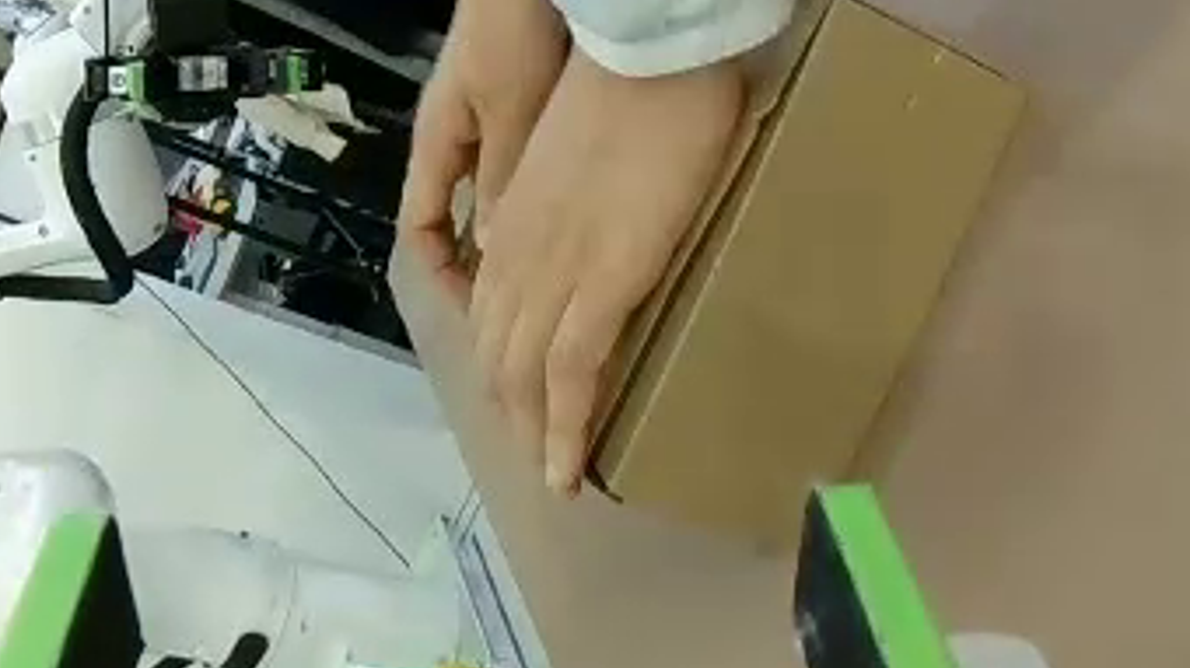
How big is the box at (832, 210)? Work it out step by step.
Real size ≈ 17.8 cm
Edge pixels: (686, 514), (919, 32)
Apparent size = √((919 - 686)² + (514 - 32)²) = 535 px
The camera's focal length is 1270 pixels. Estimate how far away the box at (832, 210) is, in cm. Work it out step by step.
Depth = focal length × real size / apparent size = 1270 × 17.8 / 535 = 42.3 cm
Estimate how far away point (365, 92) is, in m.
2.13
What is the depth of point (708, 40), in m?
0.37
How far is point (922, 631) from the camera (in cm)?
10.7
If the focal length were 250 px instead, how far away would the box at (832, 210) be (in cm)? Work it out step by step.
Depth = focal length × real size / apparent size = 250 × 17.8 / 535 = 8.3 cm
